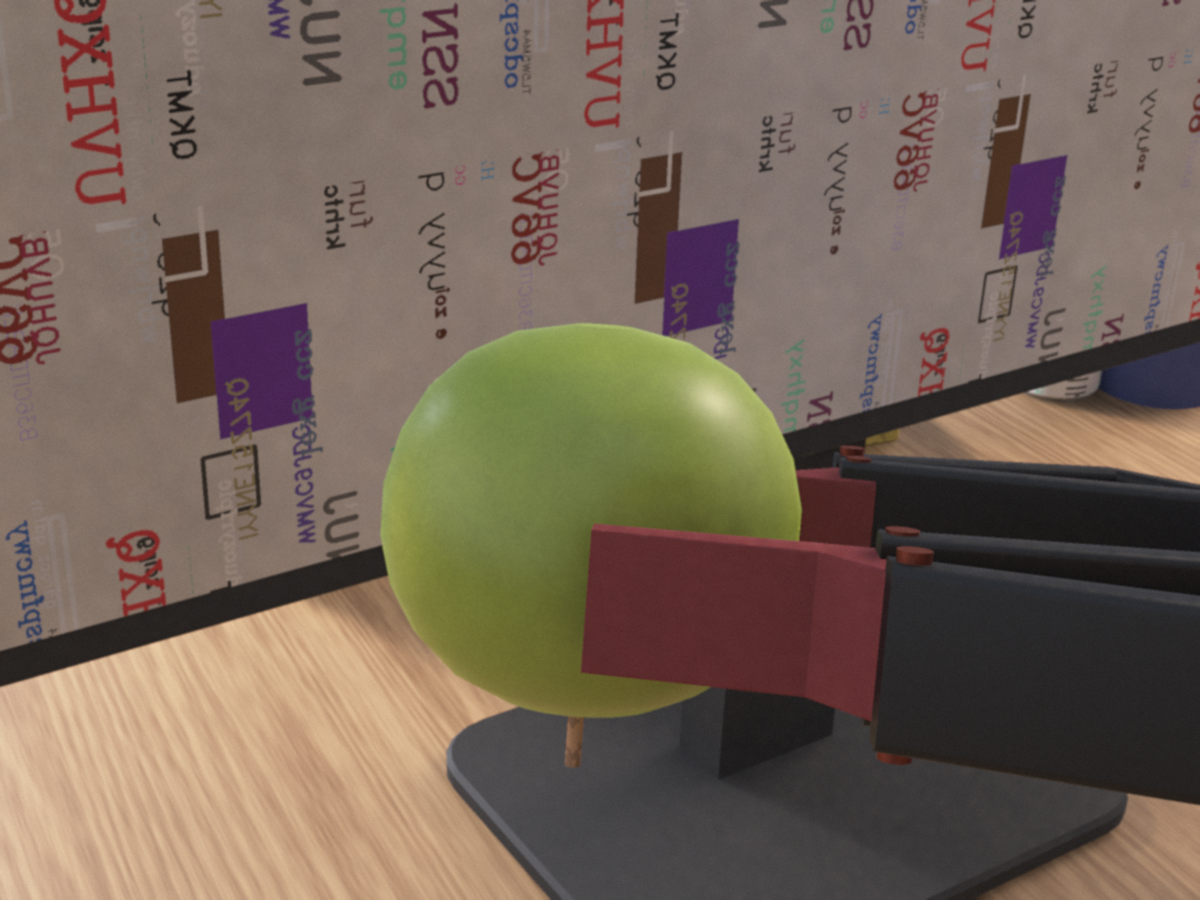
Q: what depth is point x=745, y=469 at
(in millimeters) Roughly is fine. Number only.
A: 245
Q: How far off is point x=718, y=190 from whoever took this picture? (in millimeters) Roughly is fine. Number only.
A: 506
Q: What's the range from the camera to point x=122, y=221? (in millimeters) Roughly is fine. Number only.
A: 409
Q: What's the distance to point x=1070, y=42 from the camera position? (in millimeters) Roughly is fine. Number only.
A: 563
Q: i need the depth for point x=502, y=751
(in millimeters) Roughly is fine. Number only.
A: 645
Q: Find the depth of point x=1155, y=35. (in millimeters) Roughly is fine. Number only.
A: 585
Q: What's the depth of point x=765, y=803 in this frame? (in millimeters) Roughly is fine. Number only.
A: 623
